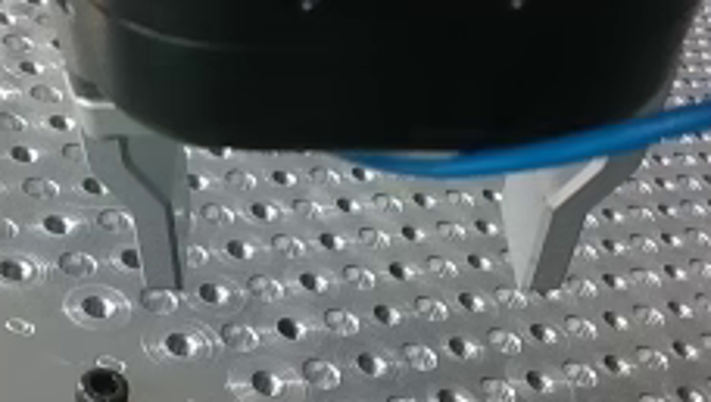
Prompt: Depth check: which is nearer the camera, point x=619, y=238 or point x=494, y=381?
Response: The closer one is point x=494, y=381.

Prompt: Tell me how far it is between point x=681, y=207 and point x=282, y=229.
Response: Somewhere around 16.3 cm.

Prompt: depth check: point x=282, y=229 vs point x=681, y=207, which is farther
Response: Point x=681, y=207 is the more distant one.

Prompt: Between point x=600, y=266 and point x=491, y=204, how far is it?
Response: Best guess: 3.7 cm.

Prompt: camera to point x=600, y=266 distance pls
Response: Close to 28.9 cm.

